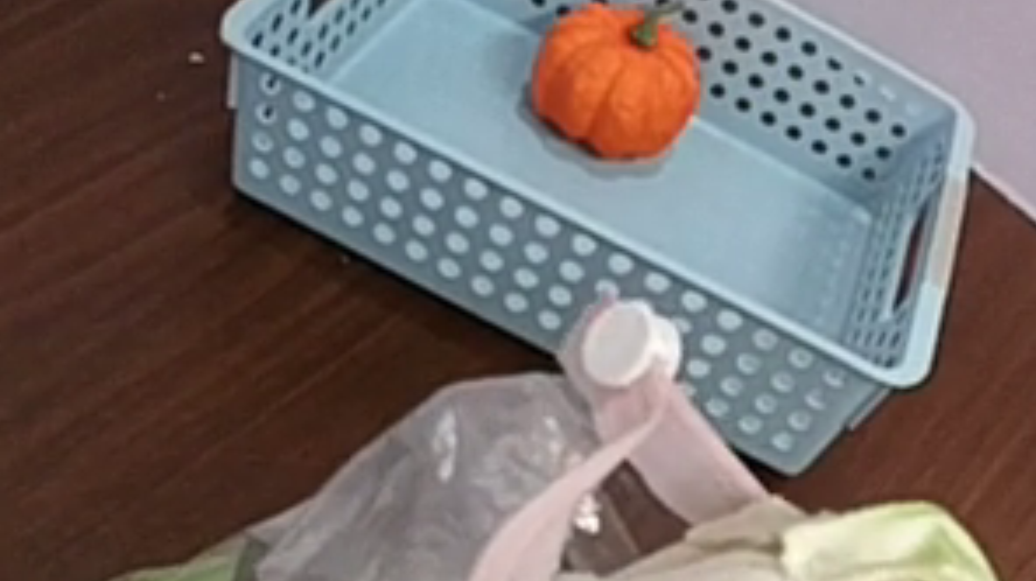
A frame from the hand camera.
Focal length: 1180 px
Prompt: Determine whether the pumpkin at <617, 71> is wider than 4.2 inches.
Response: No

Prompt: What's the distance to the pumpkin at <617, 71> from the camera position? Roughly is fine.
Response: 21 inches

